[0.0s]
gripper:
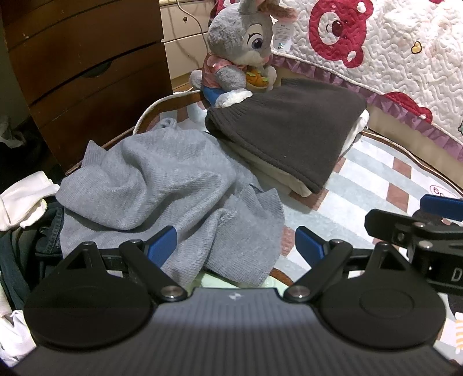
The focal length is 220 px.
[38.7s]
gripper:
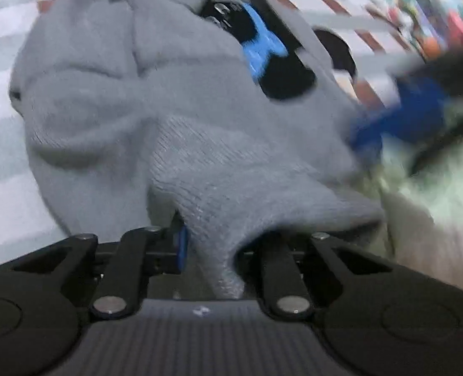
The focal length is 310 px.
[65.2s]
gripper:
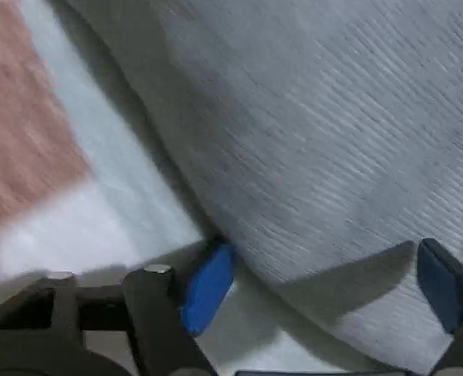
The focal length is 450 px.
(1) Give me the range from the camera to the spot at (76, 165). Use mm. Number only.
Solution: 139
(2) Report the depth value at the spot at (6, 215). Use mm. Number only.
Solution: 123
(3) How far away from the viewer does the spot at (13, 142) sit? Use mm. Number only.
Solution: 127
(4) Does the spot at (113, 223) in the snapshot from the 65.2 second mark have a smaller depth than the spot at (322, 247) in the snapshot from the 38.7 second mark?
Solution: No
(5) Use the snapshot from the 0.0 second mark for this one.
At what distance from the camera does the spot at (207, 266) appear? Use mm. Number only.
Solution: 253
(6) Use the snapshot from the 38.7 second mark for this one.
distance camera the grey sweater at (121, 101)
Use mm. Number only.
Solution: 218
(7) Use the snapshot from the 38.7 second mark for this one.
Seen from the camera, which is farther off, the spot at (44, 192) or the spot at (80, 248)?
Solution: spot at (44, 192)
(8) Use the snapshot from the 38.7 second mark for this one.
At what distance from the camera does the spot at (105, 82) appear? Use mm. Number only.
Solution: 225
